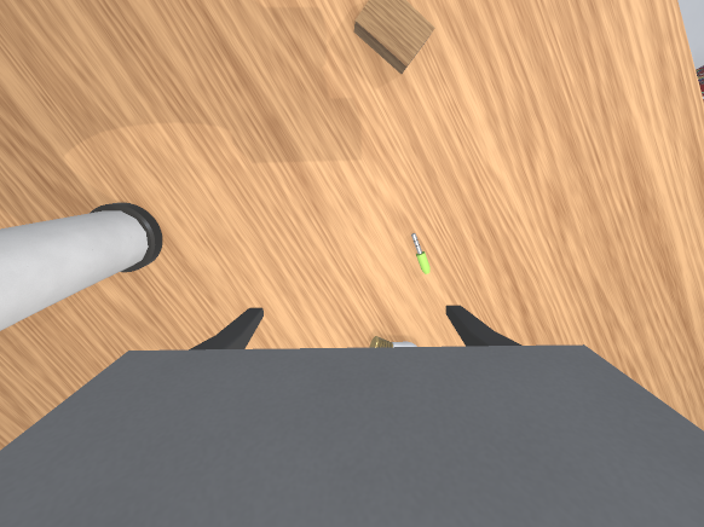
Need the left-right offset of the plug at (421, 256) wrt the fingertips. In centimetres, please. right by 9.4
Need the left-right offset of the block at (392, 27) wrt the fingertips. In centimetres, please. right by 4.3
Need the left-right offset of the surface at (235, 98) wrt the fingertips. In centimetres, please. left by 14.4
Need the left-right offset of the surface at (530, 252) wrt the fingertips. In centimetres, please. right by 25.3
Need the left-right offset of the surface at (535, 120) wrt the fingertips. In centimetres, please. right by 23.4
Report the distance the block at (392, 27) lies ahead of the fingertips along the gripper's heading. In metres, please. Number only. 0.257
